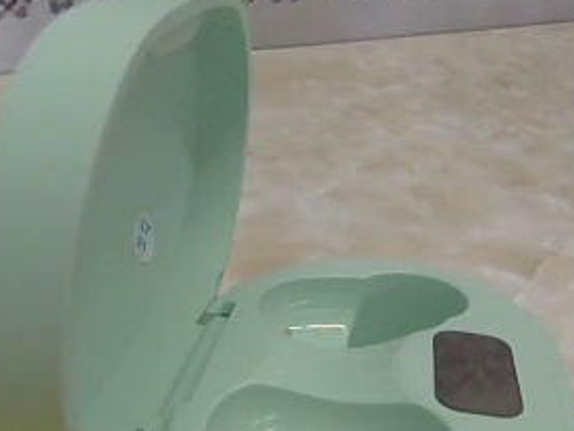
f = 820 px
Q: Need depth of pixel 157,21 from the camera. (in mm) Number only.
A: 66
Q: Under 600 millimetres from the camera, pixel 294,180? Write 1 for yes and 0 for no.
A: 1
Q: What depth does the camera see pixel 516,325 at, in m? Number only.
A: 0.093
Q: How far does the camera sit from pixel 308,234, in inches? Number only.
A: 16.0
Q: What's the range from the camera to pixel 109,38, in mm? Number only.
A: 61
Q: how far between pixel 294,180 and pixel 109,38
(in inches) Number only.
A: 15.0
